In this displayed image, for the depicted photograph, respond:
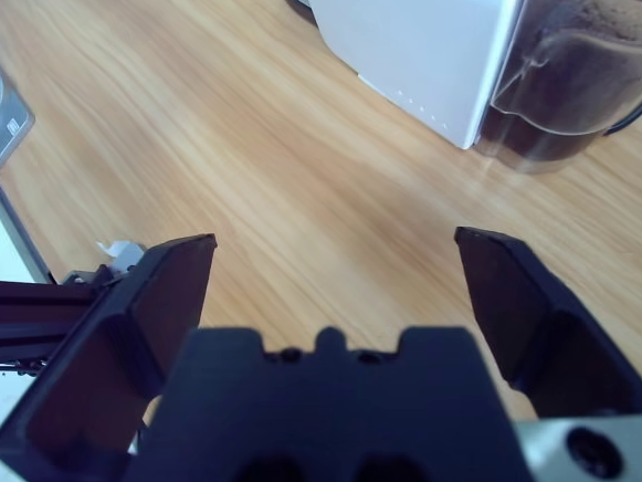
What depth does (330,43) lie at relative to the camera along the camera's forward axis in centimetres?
30.8

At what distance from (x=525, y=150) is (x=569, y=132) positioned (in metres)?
0.041

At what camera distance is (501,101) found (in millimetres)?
199

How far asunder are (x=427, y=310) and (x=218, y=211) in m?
0.217

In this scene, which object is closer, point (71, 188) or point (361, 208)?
point (361, 208)

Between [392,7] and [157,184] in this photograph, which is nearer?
[392,7]

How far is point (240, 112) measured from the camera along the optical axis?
344 mm

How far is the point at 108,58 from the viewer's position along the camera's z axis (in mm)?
414

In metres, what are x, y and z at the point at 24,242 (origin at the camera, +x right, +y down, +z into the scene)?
(-0.361, 0.002, 0.403)

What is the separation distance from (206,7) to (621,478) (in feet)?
1.591

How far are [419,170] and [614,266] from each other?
0.159 metres

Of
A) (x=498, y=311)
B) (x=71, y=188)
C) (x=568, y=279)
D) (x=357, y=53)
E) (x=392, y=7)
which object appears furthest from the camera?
(x=71, y=188)

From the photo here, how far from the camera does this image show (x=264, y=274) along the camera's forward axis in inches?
12.01

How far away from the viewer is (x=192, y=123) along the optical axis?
35.8 centimetres

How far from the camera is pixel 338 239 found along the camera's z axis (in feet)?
0.954

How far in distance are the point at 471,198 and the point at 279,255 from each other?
0.566 feet

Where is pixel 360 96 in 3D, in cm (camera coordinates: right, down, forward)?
(3.7, -13.4, 30.9)

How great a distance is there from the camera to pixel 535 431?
0.146 feet

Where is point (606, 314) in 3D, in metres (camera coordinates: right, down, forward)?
(0.204, 0.053, 0.225)

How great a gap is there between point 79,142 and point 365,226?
1.197 ft

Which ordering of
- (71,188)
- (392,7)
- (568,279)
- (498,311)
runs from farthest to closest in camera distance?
(71,188)
(568,279)
(392,7)
(498,311)

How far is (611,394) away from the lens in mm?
58

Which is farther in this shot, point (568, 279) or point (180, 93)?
point (180, 93)
